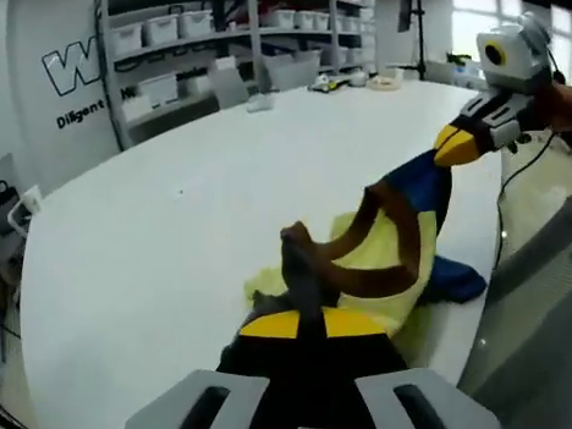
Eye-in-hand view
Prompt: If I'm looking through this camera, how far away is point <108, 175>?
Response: 72.6 cm

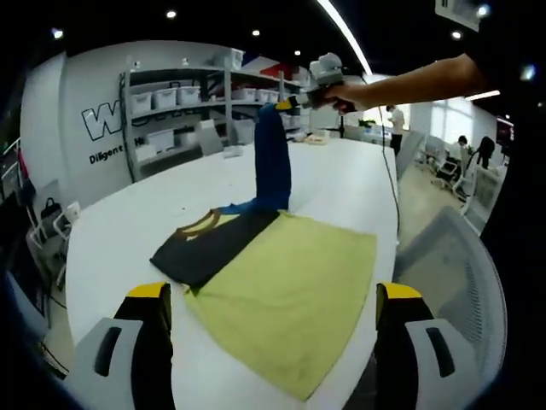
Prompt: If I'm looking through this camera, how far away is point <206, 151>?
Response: 207.4 cm

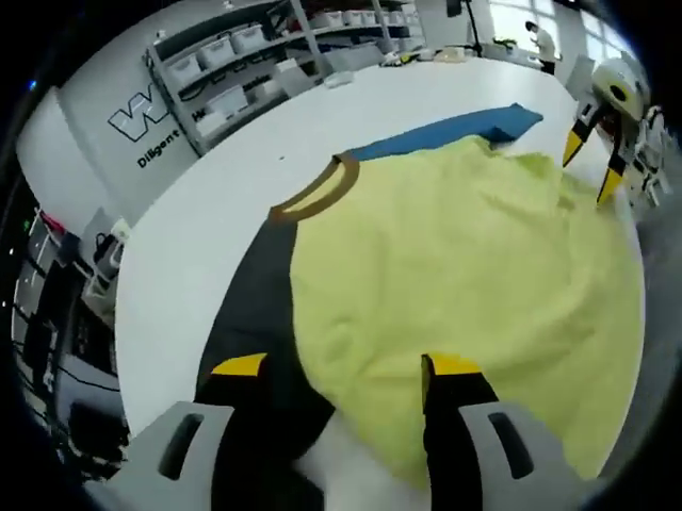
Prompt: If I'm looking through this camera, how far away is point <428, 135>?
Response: 29.2 cm

